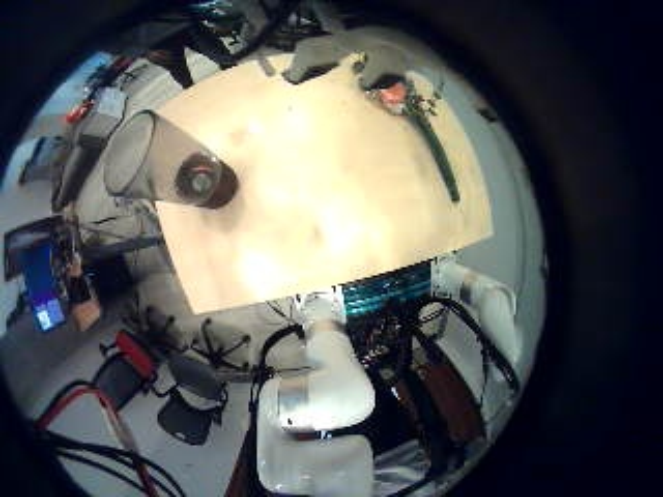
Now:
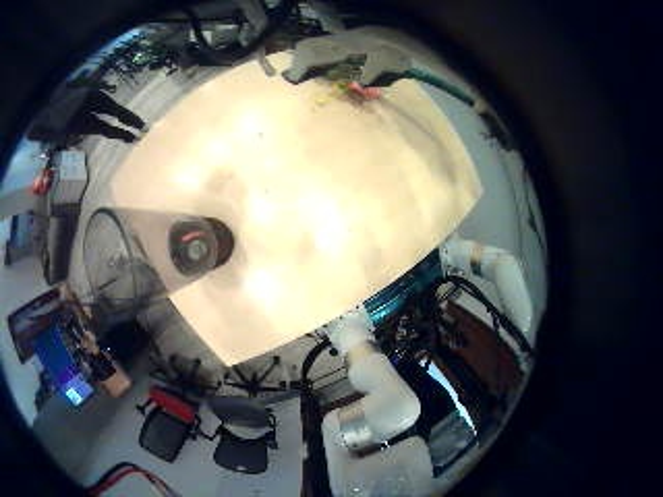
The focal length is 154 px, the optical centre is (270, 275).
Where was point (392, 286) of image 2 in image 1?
[376, 282]
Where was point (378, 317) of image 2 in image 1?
[353, 312]
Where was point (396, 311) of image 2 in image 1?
[374, 311]
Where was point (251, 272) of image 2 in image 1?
[244, 222]
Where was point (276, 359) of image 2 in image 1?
[246, 338]
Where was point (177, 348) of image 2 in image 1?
[155, 300]
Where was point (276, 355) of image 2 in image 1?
[248, 333]
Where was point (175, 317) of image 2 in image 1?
[163, 268]
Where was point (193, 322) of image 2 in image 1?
[177, 258]
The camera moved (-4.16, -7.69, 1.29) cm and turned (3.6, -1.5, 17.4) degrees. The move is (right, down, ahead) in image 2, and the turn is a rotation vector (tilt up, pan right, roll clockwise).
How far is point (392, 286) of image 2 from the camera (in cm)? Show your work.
In image 1: (376, 282)
Lens distortion: too large to triangulate
Depth by eye ≈ 39.3 cm
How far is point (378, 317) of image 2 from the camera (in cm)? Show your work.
In image 1: (353, 312)
Lens distortion: too large to triangulate
Depth by eye ≈ 42.8 cm
